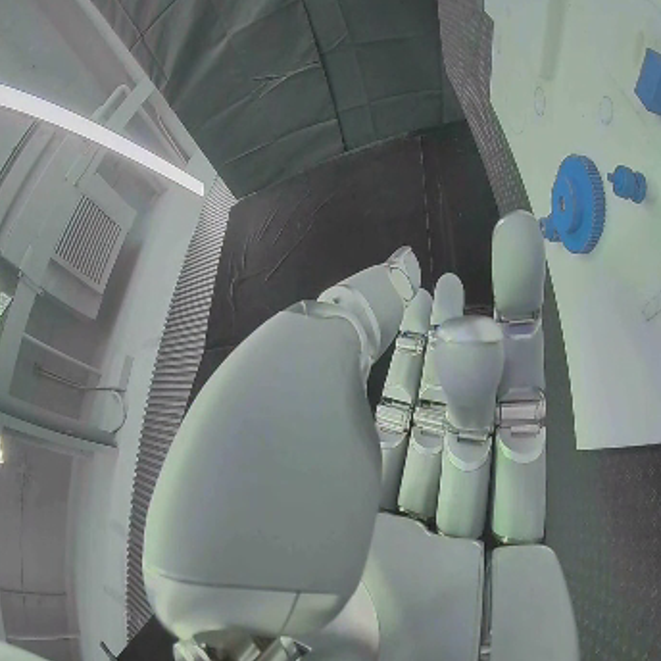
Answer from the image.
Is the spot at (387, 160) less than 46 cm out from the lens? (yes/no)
No.

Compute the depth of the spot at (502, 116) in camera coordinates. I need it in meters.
0.238 m.

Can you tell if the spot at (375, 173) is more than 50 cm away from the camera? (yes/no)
Yes.

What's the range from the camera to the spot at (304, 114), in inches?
44.7 in.

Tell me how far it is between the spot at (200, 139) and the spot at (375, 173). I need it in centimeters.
100.7 cm.

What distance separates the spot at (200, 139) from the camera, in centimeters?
126.8 cm.

